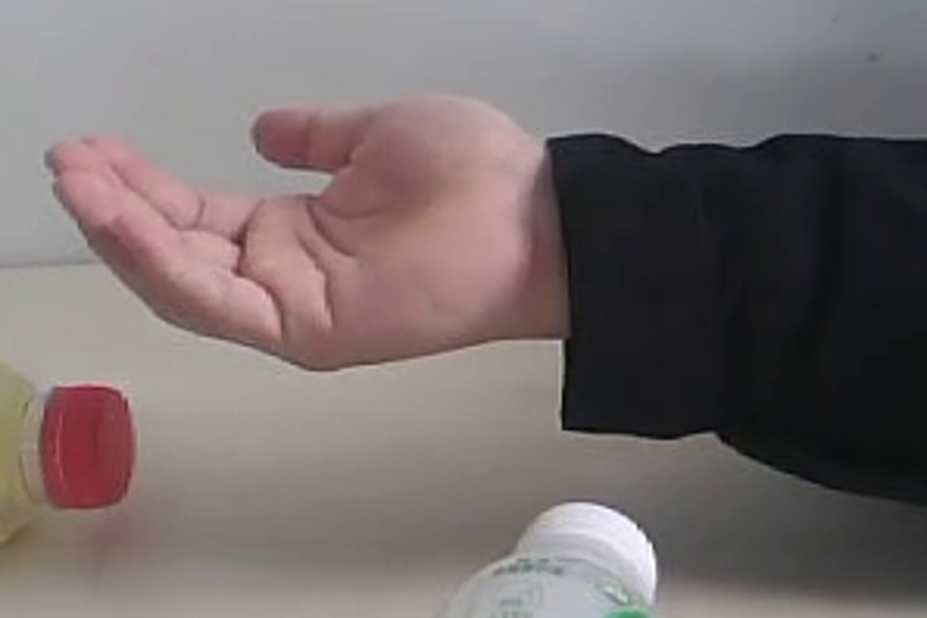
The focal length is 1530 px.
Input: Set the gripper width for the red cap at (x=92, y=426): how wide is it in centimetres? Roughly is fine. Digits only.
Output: 3
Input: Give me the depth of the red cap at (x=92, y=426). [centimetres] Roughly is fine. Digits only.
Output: 50
